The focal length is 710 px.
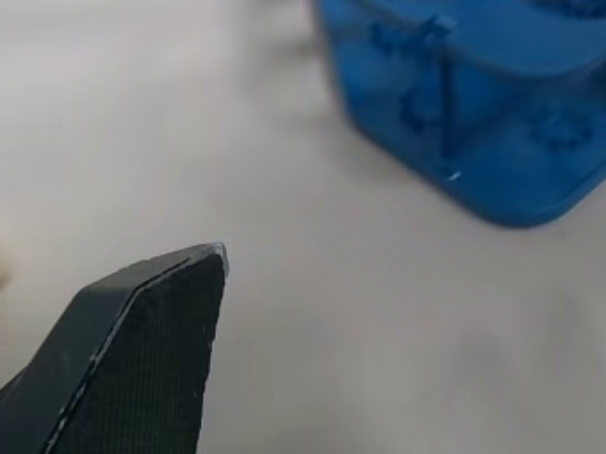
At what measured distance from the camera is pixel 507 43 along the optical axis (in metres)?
0.135

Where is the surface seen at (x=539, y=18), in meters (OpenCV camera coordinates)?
(0.048, -0.043, 0.139)

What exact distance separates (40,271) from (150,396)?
0.350 feet

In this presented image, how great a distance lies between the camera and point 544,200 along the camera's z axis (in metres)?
0.159

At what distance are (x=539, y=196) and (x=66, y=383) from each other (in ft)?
0.399

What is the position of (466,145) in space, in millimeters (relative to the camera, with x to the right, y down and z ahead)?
(41, -21, 173)

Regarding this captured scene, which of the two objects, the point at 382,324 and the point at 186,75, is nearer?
the point at 382,324

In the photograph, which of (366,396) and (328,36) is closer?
(366,396)

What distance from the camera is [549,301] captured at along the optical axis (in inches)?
5.76

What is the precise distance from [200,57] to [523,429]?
0.489 ft

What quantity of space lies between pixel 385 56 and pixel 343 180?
0.152ft

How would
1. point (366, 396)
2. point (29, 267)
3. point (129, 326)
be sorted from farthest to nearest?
point (29, 267)
point (366, 396)
point (129, 326)

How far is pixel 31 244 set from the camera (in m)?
0.182

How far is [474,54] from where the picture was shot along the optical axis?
134 mm

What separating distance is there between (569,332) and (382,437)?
44 millimetres

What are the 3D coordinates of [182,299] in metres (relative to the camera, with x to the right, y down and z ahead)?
(-0.015, 0.009, 0.090)

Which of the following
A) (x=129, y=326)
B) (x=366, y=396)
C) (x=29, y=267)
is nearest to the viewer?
(x=129, y=326)

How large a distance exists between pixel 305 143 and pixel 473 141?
45 millimetres

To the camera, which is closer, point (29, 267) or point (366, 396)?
point (366, 396)

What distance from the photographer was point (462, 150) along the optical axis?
173 millimetres

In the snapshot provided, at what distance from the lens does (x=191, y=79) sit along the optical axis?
21.6cm

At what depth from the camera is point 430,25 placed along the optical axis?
0.467 ft

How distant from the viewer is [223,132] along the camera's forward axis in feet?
0.651
